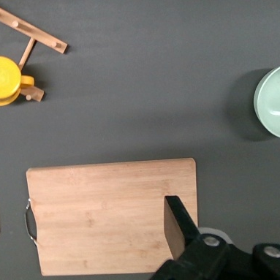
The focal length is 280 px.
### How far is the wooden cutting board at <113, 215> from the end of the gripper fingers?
17.0 in.

